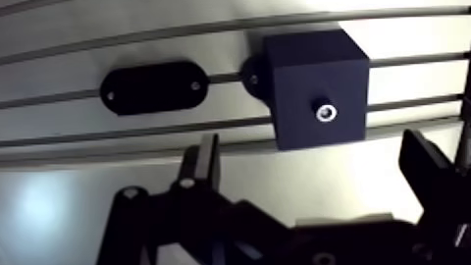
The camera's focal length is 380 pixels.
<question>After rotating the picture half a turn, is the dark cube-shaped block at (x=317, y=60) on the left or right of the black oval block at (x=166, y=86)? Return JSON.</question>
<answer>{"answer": "left"}</answer>
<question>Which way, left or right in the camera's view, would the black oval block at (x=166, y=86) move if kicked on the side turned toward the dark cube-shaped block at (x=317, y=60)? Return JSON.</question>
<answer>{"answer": "left"}</answer>
